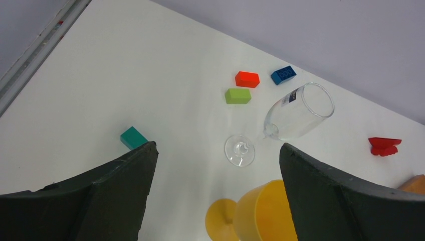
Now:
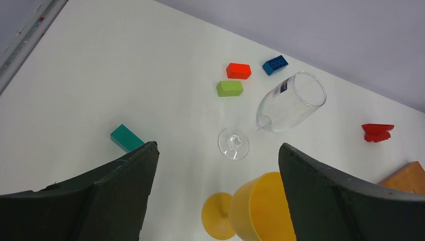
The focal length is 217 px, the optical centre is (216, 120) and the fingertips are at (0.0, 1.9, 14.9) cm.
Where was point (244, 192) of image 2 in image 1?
[249, 198]
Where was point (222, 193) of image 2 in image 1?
[227, 199]
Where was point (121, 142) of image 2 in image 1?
[130, 143]
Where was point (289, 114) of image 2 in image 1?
[297, 124]
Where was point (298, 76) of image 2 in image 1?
[307, 86]
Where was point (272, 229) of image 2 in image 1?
[276, 237]
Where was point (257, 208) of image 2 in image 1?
[262, 216]
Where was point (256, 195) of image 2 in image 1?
[261, 202]
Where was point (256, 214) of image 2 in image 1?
[261, 221]
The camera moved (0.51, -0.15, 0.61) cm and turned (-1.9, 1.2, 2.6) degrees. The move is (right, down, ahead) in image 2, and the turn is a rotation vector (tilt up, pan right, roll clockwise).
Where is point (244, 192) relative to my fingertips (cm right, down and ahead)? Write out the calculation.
Same point in image 1: (249, 198)
Lens distortion: small
Without the rotation = (249, 198) rotated by (1.9, -1.2, -2.6) degrees = (247, 188)
Parallax in y = 188 − 192 = -4 px, too small to triangulate
Estimated depth ≈ 24.2 cm
Right of the camera = (x − centre x) × depth / focal length = (244 − 216) × 24.2 / 217 = 3.1 cm
Down from the camera = (y − centre y) × depth / focal length = (192 − 120) × 24.2 / 217 = 8.0 cm
Offset = (right, down, depth) − fingertips = (3.1, 8.0, 24.2) − (0.0, 1.9, 14.9) = (3.1, 6.1, 9.3) cm
Would the fingertips close on that exact spot? no
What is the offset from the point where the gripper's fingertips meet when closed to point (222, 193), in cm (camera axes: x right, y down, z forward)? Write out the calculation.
Same point in image 1: (227, 199)
Lens distortion: small
Without the rotation = (227, 199) rotated by (1.9, -1.2, -2.6) degrees = (226, 190)
Parallax in x = 226 − 222 = 4 px, too small to triangulate
Estimated depth ≈ 38.5 cm
Right of the camera = (x − centre x) × depth / focal length = (222 − 216) × 38.5 / 217 = 1.1 cm
Down from the camera = (y − centre y) × depth / focal length = (193 − 120) × 38.5 / 217 = 13.0 cm
Offset = (right, down, depth) − fingertips = (1.1, 13.0, 38.5) − (0.0, 1.9, 14.9) = (1.1, 11.1, 23.6) cm
Would the fingertips close on that exact spot? no
